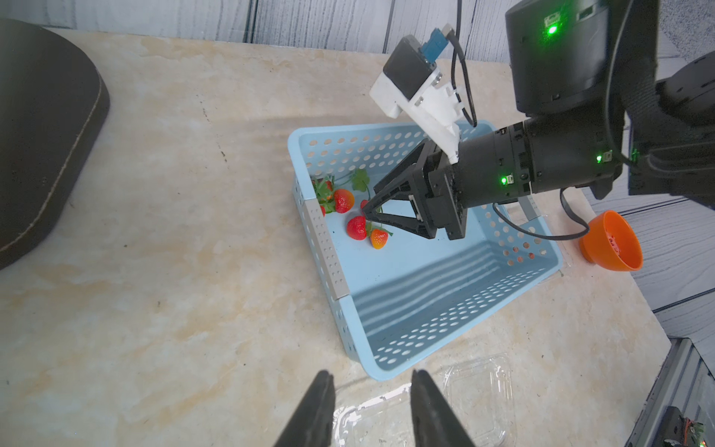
**Question:** Distance from the end of the fingers to the strawberry at 343,196, please.
**Answer:** 0.208 meters

**Question:** lateral offset of the light blue basket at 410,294 from the end effector's fingertips.
**Answer:** 0.058 meters right

**Question:** Work out how far the light blue basket is from the camera's viewpoint.
**Answer:** 0.300 meters

